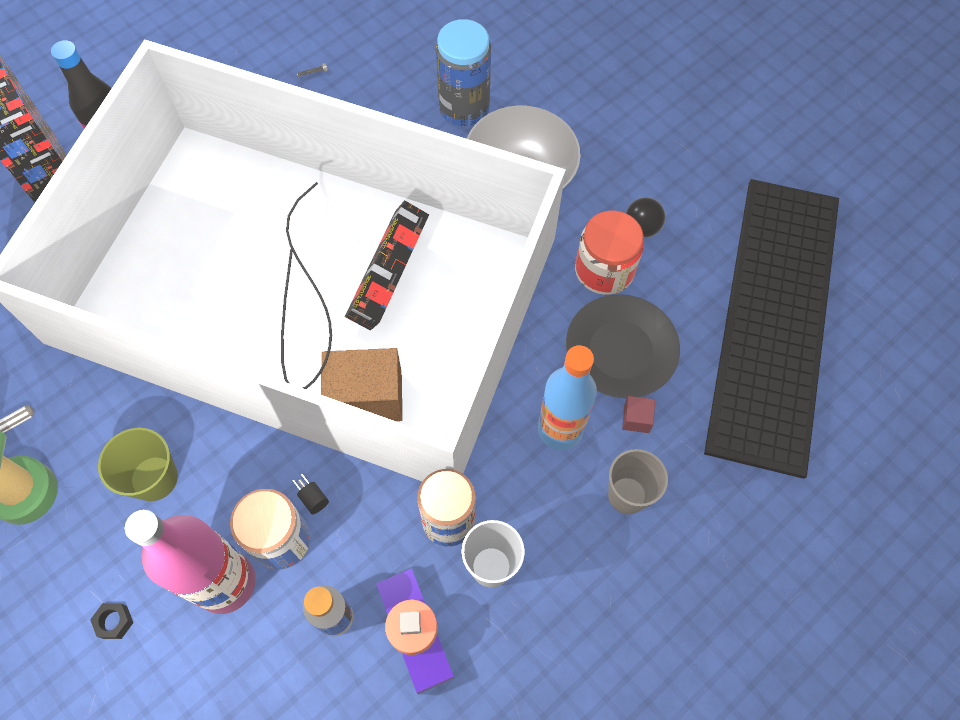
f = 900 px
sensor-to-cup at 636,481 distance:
115.0cm
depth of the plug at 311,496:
110.9cm
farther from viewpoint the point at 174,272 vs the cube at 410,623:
The point at 174,272
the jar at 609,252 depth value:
117.9cm
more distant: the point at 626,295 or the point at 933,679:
The point at 626,295
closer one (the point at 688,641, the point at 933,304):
The point at 688,641
